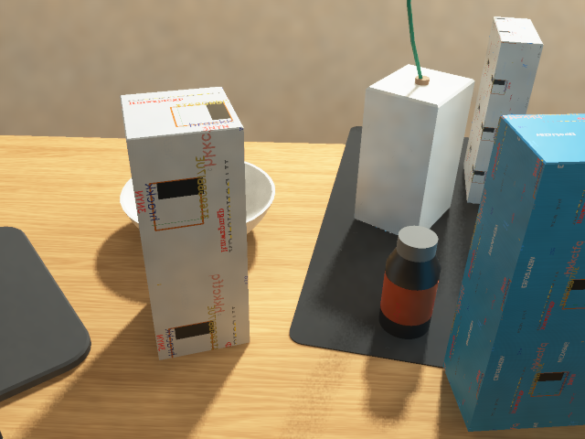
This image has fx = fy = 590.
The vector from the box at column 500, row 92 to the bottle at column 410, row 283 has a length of 9.9 inches.
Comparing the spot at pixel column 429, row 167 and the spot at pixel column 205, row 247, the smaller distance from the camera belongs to the spot at pixel column 205, row 247.
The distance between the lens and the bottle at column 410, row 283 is 17.6 inches.
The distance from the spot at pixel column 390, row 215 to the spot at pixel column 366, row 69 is 19.1 inches.
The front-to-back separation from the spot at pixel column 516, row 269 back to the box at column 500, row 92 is 10.2 inches.
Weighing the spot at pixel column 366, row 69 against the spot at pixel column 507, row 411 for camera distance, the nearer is the spot at pixel column 507, row 411.
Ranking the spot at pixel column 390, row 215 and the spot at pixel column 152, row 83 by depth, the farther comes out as the spot at pixel column 152, row 83.
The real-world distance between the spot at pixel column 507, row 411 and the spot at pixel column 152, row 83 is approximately 32.6 inches.
